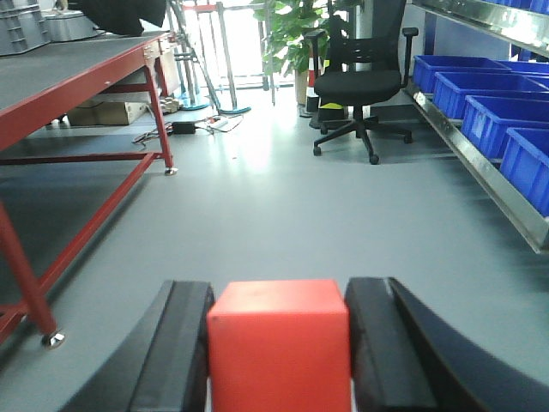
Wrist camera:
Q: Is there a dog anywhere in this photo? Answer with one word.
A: No
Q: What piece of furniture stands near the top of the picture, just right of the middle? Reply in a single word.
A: Chair
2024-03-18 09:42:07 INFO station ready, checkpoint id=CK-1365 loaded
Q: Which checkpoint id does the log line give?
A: CK-1365
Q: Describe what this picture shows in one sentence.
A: A dark gripper holds a red block above a grey floor in a workspace, with a red-framed table on the left, an office chair and a leafy plant at the back, and blue bins on a metal shelf on the right.
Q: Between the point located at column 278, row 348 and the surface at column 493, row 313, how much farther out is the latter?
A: 1.33 m
